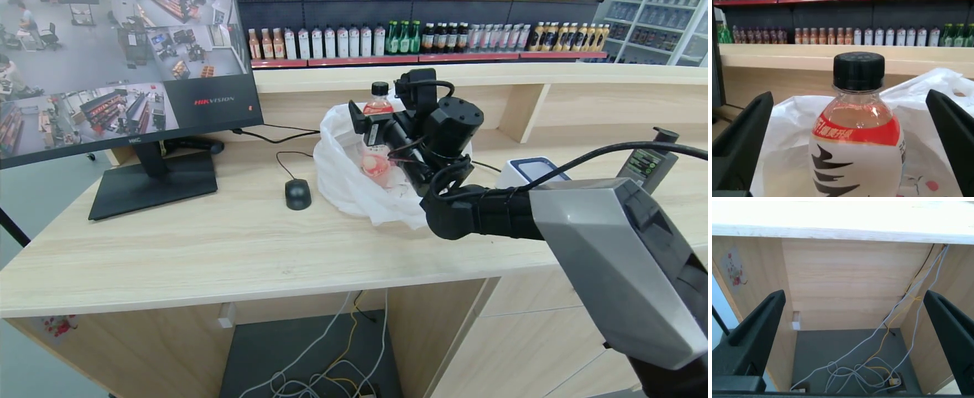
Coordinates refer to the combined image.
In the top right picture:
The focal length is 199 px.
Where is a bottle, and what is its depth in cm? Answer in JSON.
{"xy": [857, 160], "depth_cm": 11.0}
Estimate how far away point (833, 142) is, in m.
0.113
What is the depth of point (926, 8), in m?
1.603
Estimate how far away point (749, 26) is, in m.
1.925
